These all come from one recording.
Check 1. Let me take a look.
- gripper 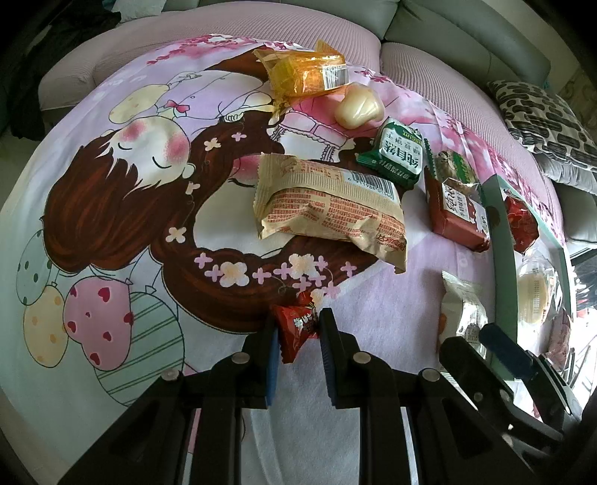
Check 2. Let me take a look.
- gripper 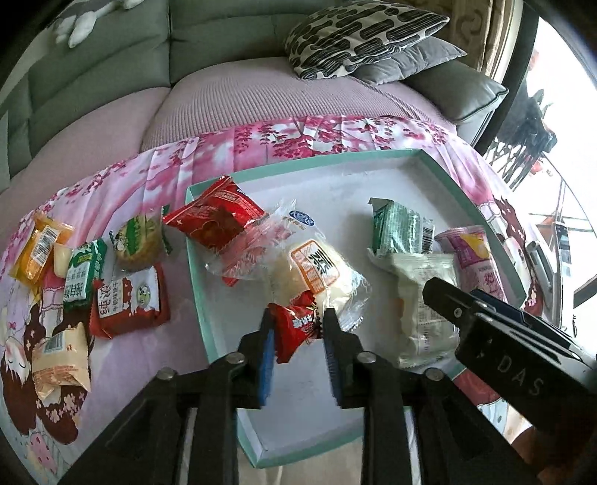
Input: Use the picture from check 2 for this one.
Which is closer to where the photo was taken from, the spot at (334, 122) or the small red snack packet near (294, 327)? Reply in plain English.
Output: Looking at the spot at (334, 122) and the small red snack packet near (294, 327), the camera sits closer to the small red snack packet near (294, 327).
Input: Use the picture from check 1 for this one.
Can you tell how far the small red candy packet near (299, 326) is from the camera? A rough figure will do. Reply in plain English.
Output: The small red candy packet near (299, 326) has a depth from the camera of 106 mm.
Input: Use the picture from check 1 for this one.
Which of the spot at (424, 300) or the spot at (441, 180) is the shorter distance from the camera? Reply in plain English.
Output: Of the spot at (424, 300) and the spot at (441, 180), the shallower in depth is the spot at (424, 300).
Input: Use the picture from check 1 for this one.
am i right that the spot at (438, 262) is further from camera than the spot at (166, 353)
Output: yes
